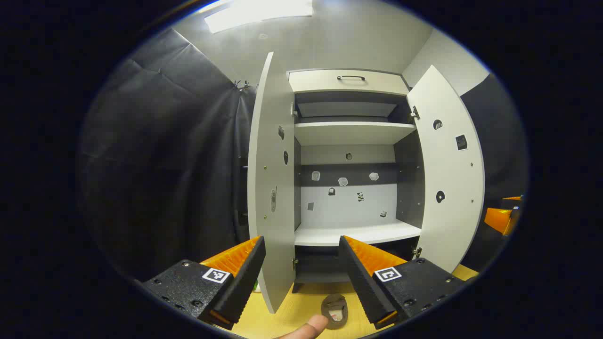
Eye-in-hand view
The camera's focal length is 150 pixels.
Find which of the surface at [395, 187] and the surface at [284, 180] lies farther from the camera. surface at [395, 187]
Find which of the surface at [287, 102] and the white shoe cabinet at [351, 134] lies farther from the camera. white shoe cabinet at [351, 134]
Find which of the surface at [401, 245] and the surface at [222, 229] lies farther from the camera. surface at [222, 229]
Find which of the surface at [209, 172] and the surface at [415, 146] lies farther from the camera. surface at [209, 172]
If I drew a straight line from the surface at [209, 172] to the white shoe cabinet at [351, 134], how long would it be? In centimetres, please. 68.3
